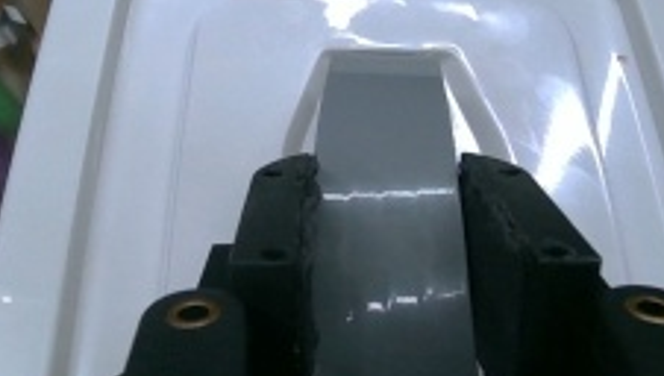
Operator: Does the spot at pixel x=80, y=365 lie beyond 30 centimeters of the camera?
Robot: no
